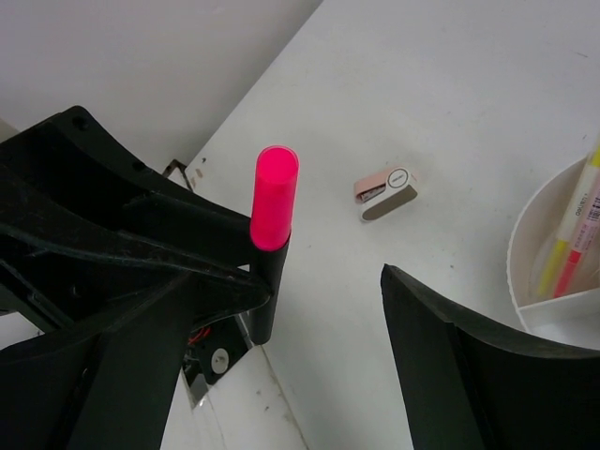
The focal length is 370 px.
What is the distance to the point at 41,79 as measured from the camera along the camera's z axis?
0.51 meters

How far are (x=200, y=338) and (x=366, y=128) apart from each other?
13.21 inches

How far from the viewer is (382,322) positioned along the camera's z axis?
1.141 ft

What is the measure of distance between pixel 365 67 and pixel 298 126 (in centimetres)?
11.4

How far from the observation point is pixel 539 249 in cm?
23.5

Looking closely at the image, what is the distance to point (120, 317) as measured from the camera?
9.3 cm

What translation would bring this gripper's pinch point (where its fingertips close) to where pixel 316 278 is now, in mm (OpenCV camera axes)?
(21, 37, 261)

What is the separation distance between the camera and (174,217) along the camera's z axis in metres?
0.17

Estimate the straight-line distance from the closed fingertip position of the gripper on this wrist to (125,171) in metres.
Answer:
0.09

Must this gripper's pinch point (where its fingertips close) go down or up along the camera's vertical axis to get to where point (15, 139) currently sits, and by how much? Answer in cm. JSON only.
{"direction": "up", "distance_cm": 5.7}

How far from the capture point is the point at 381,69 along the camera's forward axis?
453 mm

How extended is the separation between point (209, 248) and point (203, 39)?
0.51 metres

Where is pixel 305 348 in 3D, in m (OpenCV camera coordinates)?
(0.003, 0.127, 0.390)

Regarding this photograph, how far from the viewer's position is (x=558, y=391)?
48mm

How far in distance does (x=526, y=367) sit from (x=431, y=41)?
45.0 cm

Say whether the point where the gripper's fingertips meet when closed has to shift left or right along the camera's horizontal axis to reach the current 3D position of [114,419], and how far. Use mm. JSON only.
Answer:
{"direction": "left", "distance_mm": 38}

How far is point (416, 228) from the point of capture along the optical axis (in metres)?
0.36

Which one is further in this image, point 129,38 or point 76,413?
point 129,38

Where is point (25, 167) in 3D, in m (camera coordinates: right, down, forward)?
(-0.117, -0.026, 0.156)

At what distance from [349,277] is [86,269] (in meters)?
0.27

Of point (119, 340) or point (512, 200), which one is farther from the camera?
point (512, 200)

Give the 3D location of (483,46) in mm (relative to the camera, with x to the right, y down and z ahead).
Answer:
(187, -186, 377)

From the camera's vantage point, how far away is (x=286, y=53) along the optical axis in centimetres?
58.8

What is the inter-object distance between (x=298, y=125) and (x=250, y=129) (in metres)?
0.10

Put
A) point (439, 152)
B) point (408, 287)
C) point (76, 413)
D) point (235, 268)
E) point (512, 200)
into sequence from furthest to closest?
1. point (439, 152)
2. point (512, 200)
3. point (235, 268)
4. point (408, 287)
5. point (76, 413)

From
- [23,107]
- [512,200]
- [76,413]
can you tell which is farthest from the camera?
[23,107]

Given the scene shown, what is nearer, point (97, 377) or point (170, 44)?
point (97, 377)
